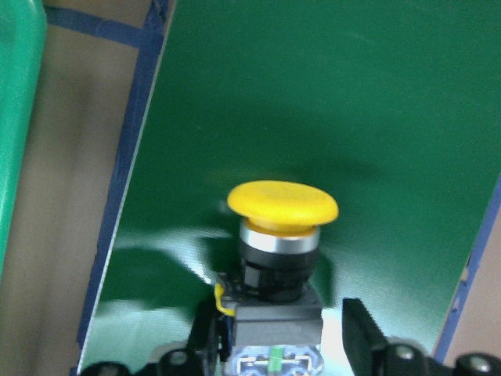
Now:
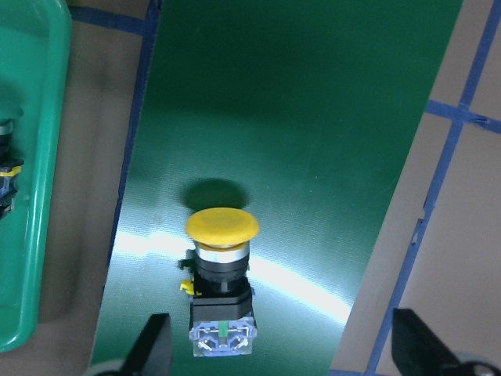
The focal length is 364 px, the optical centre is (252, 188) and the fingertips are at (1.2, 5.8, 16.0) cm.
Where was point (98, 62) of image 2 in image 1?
[78, 78]
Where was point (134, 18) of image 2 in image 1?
[129, 26]
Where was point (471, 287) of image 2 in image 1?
out of view
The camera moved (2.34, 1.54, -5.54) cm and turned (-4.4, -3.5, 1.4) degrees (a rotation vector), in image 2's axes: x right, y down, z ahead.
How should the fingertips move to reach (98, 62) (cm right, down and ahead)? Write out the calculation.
In image 1: (78, 78)
Lens distortion: small
Without the rotation = (78, 78) rotated by (4.4, 3.5, -1.4) degrees = (98, 54)
Parallax in y = 54 − 62 = -8 px, too small to triangulate
Depth by eye ≈ 24.1 cm
Right of the camera = (x − centre x) × depth ÷ focal length = (98 − 252) × 24.1 ÷ 364 = -10.2 cm
Down from the camera = (y − centre y) × depth ÷ focal length = (62 − 188) × 24.1 ÷ 364 = -8.3 cm
Offset = (right, down, depth) − fingertips = (-10.2, -8.3, 24.1) − (1.2, 5.8, 16.0) = (-11.4, -14.1, 8.1) cm
Between the fingers? no
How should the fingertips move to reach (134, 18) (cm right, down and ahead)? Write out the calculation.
In image 1: (129, 26)
Lens distortion: small
Without the rotation = (129, 26) rotated by (4.4, 3.5, -1.4) degrees = (145, -2)
Parallax in y = -2 − 18 = -20 px
Pixels from centre = -2 − 188 = -190 px
Depth = (focal length × move down − pixels from centre × move ahead) ÷ parallax = (364 × 1.54 − (-190) × (-5.54)) ÷ (-20) = (560.56 − 1052.6) ÷ (-20) = -492.04 ÷ (-20) = 24.6 cm
Right of the camera = (x − centre x) × depth ÷ focal length = (134 − 252) × 24.6 ÷ 364 = -8.0 cm
Down from the camera = (y − centre y) × depth ÷ focal length = (18 − 188) × 24.6 ÷ 364 = -11.5 cm
Offset = (right, down, depth) − fingertips = (-8.0, -11.5, 24.6) − (1.2, 5.8, 16.0) = (-9.2, -17.3, 8.6) cm
Between the fingers? no
